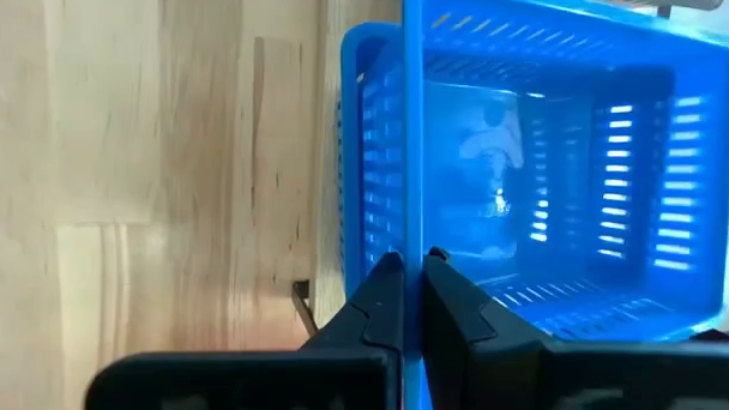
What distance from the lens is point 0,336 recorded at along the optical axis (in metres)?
0.18

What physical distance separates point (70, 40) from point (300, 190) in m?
0.12

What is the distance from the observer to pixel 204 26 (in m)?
0.19

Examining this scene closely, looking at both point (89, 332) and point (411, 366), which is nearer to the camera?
point (411, 366)

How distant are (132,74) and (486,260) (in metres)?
0.21

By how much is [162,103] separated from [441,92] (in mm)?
141

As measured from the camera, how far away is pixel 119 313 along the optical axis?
0.20 metres

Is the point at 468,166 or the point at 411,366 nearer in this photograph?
the point at 411,366

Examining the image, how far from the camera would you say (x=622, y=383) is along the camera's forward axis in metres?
0.04

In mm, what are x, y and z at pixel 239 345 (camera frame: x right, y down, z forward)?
(-72, 81, 226)

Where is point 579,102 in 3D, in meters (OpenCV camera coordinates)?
(0.133, -0.063, 0.236)

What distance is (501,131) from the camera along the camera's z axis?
0.22m

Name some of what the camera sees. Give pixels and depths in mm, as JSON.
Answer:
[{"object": "blue basket", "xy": [543, 154], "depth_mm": 235}]

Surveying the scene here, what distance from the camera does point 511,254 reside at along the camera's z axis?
0.24 metres

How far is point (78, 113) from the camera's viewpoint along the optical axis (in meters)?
0.18

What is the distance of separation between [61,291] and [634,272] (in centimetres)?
30.3

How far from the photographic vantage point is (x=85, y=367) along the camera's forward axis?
0.20 m
